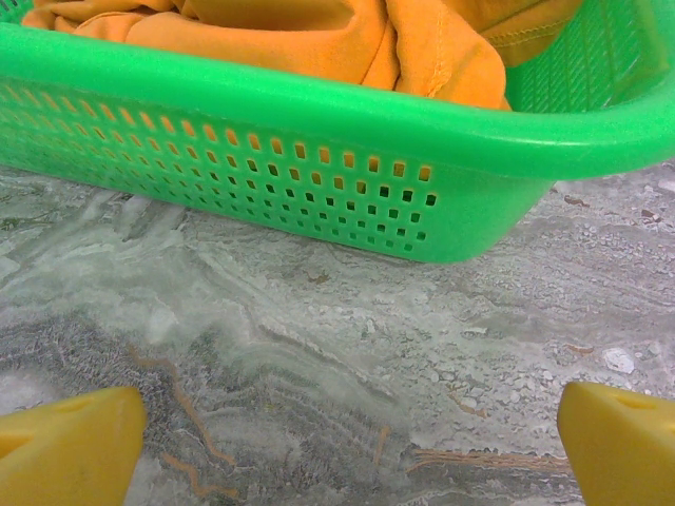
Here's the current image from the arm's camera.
how far away is point (351, 372) from the camera in this shot
Use centimetres.
Answer: 15.1 centimetres.
Point (614, 385) — depth? Use centimetres.
Answer: 14.8 centimetres.
How far back from the lens is point (296, 226)? Use centimetres.
Answer: 17.4 centimetres.
Tell which is farther away: point (227, 28) or point (422, 491).
Answer: Point (227, 28).
Depth of point (158, 192) from the viewer? Use centimetres.
Answer: 18.6 centimetres.
